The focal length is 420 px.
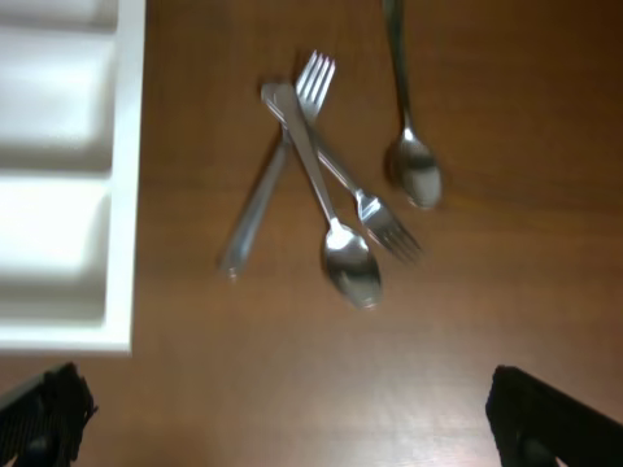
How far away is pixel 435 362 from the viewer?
0.37m

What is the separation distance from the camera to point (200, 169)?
341 mm

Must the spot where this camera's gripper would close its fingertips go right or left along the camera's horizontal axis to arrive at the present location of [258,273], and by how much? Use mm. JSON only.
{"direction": "left", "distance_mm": 37}

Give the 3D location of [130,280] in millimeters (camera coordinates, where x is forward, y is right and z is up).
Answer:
(283, -125, -33)

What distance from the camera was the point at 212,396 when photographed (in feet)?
1.11

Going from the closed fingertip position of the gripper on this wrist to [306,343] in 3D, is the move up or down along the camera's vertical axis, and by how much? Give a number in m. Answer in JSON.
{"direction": "down", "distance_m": 0.057}

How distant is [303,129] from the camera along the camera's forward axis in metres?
0.35

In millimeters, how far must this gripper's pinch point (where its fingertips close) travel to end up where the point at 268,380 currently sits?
268

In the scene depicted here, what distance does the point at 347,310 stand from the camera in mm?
359

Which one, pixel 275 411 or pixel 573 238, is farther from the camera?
pixel 573 238

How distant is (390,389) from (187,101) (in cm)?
29.6

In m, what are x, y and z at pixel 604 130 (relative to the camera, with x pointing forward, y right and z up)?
(0.403, 0.269, 0.095)

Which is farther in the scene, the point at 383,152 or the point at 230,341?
the point at 383,152

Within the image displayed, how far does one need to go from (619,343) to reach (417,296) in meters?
0.20

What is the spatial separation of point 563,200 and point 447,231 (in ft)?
0.38

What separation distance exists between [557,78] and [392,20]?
162 millimetres

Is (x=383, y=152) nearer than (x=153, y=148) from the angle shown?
No

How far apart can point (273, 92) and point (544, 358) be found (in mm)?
334

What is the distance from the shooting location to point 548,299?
0.39 m

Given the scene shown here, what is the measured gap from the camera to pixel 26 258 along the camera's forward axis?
1.035 ft

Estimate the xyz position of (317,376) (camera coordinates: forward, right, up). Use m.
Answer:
(0.353, 0.004, -0.120)

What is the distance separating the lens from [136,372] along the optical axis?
1.078ft

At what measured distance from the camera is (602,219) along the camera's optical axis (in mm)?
401

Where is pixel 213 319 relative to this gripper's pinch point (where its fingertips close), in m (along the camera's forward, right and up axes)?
(0.245, -0.074, -0.036)

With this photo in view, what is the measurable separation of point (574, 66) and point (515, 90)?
6.3 cm
